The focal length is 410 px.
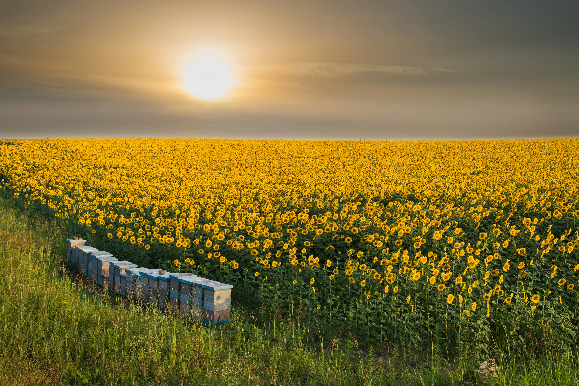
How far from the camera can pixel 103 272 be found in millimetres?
7457

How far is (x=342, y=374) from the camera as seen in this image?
4.40m

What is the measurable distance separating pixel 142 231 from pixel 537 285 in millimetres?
7853

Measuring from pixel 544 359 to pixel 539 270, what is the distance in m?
3.00

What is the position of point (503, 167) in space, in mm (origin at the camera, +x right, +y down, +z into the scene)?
(11255, -1332, 21484)

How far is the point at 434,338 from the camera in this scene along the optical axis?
546cm

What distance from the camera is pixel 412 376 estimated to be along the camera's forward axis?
14.5 feet

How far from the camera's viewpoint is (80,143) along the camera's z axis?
36.5 metres

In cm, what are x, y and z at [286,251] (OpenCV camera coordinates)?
(-7, 119, 832)

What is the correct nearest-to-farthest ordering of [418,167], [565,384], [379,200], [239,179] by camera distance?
[565,384]
[379,200]
[239,179]
[418,167]

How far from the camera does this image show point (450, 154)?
98.0 ft

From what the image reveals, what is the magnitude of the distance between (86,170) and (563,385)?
2046cm

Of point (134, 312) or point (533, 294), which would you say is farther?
point (533, 294)

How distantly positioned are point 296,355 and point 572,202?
956 centimetres

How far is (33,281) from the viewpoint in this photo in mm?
6328

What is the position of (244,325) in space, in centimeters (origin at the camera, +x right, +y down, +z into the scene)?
(-63, 185, 573)

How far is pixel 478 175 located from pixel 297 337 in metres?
15.9

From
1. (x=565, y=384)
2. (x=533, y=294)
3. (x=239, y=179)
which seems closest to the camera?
(x=565, y=384)

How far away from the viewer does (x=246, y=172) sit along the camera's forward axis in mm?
20281

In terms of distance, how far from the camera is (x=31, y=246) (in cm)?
895

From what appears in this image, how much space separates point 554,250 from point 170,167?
1890 cm

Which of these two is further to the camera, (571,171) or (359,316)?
(571,171)

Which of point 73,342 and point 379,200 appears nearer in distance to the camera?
point 73,342
